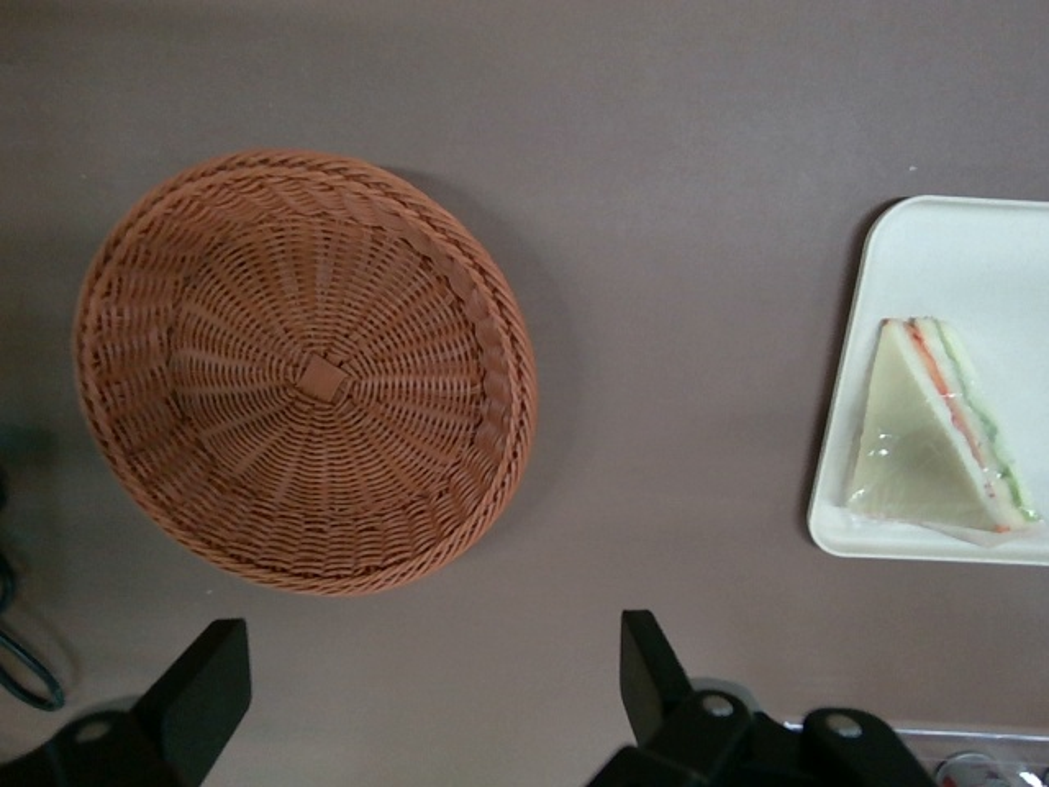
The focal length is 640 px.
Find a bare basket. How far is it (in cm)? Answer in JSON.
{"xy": [305, 368], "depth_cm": 43.7}
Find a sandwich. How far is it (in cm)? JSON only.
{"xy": [935, 436], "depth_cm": 43.5}
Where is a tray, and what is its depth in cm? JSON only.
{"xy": [959, 246], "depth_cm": 42.5}
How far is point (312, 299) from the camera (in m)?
0.421
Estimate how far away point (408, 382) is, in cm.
43.7
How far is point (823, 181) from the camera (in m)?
0.414
